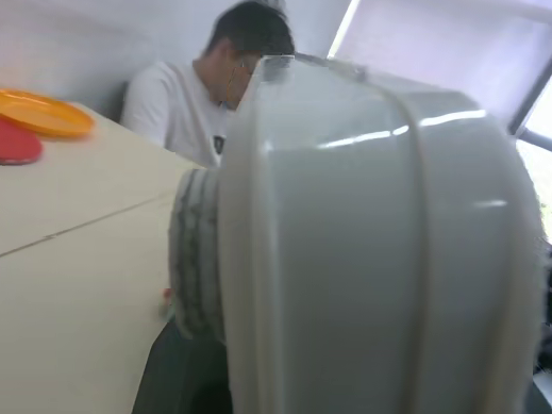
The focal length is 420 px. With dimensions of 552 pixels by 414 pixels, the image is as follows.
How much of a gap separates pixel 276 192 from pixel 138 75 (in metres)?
0.997

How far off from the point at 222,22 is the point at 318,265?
99.2 centimetres

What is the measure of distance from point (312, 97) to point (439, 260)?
3.1 cm

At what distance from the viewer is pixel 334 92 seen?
0.068 metres

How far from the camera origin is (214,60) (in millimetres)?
967

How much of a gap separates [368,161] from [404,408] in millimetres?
33

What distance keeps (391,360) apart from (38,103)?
77.5cm

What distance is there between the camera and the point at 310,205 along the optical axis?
0.172ft

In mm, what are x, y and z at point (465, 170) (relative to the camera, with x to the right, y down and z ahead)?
(25, -5, 56)

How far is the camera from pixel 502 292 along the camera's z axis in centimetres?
5.4

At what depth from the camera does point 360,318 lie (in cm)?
5.3

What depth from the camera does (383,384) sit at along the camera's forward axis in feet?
0.179

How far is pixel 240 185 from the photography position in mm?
55

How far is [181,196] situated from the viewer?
0.197ft

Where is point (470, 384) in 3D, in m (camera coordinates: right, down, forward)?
(0.026, 0.024, 0.056)

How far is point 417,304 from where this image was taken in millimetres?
53

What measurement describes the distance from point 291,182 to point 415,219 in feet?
0.053

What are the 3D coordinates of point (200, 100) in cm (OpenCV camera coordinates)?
(-18.0, -25.3, 100.0)
